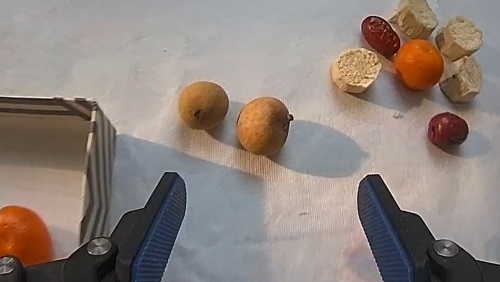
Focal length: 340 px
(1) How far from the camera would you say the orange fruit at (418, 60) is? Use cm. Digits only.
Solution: 19.1
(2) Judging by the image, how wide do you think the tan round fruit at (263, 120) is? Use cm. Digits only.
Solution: 2.5
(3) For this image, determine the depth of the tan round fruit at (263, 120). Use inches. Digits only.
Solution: 6.2
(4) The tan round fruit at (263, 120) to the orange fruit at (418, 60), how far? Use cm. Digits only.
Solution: 10.2
